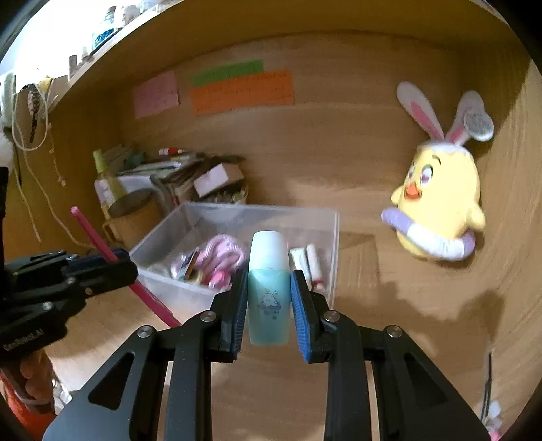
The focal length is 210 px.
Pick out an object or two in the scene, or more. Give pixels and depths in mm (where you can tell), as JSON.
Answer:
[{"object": "pink stick", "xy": [91, 234]}, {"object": "white cap", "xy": [269, 251], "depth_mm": 130}]

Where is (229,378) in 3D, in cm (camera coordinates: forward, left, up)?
(17.6, 3.9, -16.1)

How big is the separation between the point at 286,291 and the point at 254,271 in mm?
21

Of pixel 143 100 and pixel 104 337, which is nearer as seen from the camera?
pixel 104 337

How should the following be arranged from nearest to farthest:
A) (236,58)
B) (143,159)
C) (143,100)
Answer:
(236,58), (143,100), (143,159)

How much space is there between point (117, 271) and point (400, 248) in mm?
372

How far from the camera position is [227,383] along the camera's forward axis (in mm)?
171

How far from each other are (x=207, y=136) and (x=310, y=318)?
0.415 metres

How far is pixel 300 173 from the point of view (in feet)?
1.291

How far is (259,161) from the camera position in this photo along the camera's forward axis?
40.1cm

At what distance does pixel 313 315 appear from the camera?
0.080 metres

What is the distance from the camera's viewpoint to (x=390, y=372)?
4.7 centimetres

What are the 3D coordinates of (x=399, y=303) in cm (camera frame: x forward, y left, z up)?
(21.9, -17.3, -10.0)

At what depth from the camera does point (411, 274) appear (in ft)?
0.822

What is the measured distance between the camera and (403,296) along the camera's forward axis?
22.5 cm

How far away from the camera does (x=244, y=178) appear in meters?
0.431

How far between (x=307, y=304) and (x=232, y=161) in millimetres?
357

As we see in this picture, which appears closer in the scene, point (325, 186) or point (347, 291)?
point (347, 291)
